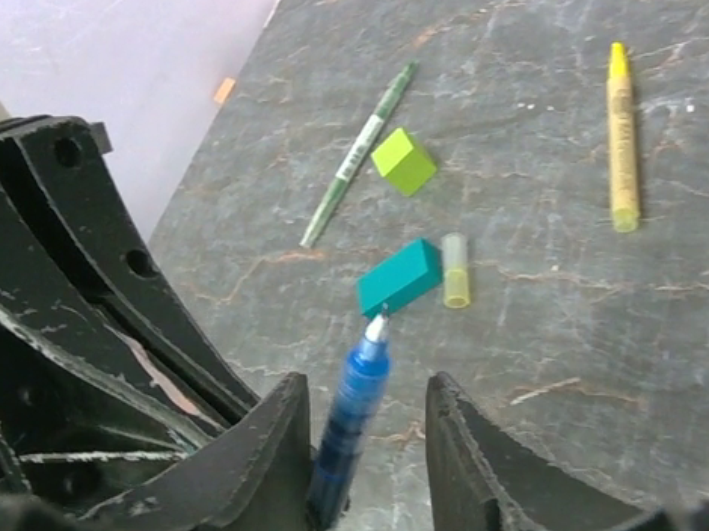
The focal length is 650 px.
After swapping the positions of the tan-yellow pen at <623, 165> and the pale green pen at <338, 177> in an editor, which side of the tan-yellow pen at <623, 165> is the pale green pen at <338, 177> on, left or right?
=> right
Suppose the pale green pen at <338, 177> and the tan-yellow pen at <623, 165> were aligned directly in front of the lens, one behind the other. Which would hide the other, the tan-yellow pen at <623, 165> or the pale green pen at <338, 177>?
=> the tan-yellow pen
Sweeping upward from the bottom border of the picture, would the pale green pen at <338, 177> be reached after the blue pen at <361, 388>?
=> yes
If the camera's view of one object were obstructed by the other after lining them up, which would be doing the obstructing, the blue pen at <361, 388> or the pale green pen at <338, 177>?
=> the blue pen
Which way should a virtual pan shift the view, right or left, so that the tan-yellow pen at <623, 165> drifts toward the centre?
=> right
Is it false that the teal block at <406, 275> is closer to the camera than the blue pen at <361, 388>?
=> yes
